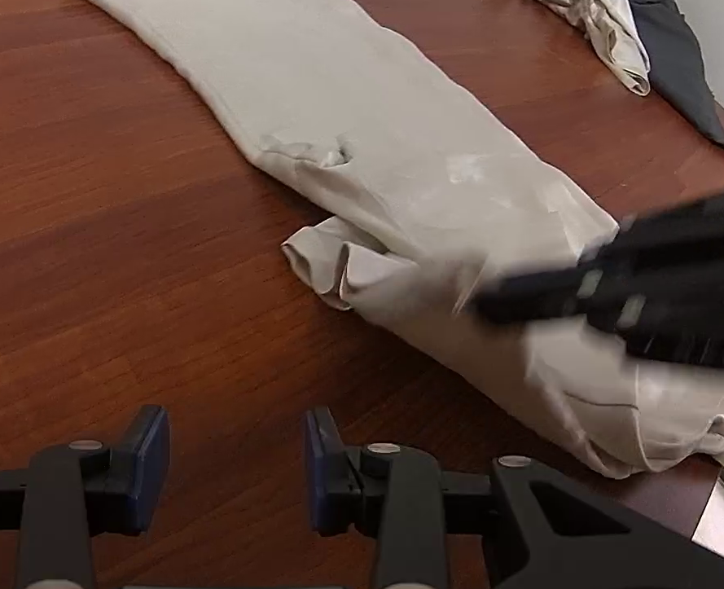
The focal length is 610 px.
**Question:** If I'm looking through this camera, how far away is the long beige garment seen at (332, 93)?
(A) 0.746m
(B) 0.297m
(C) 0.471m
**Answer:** C

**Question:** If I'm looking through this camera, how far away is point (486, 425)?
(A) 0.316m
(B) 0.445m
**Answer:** A

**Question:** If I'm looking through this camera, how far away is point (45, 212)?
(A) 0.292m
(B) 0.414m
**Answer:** A

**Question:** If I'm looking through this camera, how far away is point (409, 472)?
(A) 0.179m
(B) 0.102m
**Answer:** B

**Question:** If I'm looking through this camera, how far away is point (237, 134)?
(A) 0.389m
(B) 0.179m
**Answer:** A

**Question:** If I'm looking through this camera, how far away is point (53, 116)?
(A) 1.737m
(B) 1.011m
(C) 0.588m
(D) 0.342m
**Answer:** D

